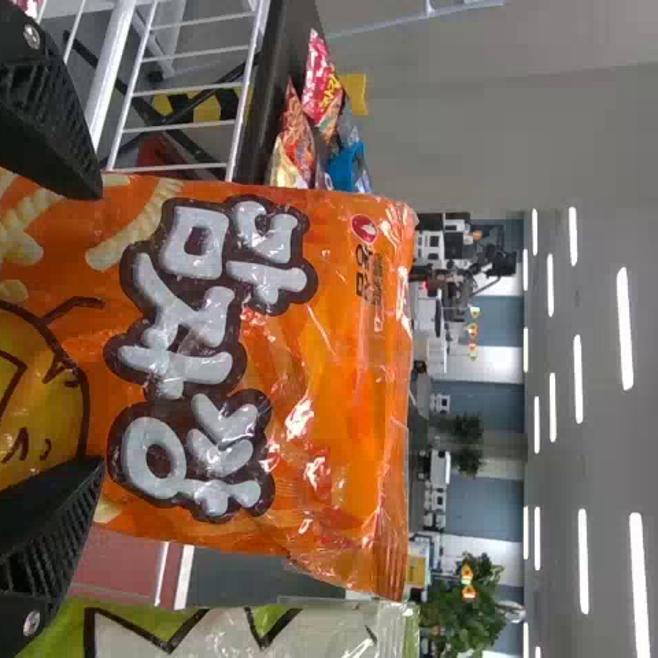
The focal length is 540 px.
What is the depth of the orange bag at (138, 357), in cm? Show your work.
True size ~ 12.9 cm
Opposite edges: (118, 529), (160, 179)
Size in the image = sqrt((160 - 118)**2 + (529 - 179)**2) = 353 px
Distance = focal length * true size / size in the image = 540 * 12.9 / 353 = 19.7 cm
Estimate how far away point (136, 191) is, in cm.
20.2
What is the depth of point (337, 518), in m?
0.191
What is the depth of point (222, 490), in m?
0.183
